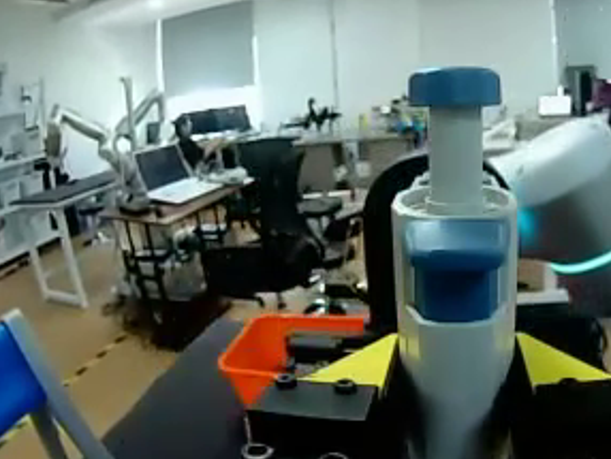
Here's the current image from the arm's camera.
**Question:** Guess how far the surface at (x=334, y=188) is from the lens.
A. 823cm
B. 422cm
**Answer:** B

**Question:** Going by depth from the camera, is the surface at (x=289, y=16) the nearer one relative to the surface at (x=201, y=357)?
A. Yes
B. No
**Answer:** B

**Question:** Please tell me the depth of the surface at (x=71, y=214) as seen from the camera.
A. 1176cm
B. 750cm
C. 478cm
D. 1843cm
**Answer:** C

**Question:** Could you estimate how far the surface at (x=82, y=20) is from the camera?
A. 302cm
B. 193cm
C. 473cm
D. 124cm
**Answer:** C

